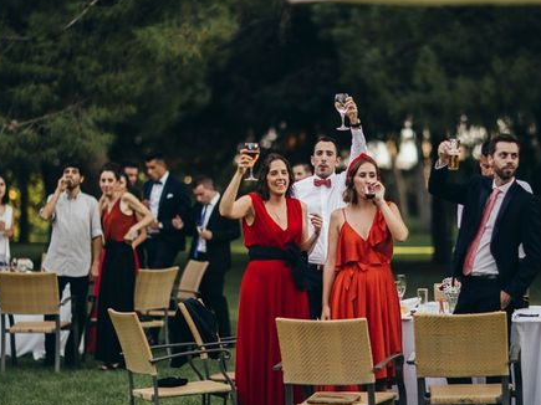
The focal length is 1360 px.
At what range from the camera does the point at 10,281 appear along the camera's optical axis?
1322 cm

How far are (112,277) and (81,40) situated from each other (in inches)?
393

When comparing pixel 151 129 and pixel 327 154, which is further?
pixel 151 129

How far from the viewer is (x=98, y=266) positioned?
1391 cm

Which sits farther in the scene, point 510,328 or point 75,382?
point 75,382

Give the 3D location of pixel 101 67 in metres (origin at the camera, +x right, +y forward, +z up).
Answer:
(-2.83, 22.85, 2.26)

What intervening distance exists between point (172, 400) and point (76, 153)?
1156 centimetres

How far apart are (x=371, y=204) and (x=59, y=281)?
5.85 meters

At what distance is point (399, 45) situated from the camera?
2800 cm

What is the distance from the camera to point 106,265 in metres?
13.7

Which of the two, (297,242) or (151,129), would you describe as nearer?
(297,242)

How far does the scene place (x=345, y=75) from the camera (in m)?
29.7

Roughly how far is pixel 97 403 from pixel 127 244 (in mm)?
2759

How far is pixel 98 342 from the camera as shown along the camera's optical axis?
13624 millimetres

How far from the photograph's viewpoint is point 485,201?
8.71 meters

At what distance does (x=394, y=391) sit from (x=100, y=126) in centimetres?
1690

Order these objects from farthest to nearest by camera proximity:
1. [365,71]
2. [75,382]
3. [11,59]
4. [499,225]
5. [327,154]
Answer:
[365,71] → [11,59] → [75,382] → [327,154] → [499,225]

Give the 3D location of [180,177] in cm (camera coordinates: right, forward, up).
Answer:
(-257, 3914, 73)

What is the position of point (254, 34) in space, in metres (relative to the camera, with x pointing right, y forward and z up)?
(-0.40, 33.55, 4.15)

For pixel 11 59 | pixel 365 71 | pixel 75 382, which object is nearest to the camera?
pixel 75 382

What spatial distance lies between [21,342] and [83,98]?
9.28m

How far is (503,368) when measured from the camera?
7.96m

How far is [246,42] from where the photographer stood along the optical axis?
33.6 metres
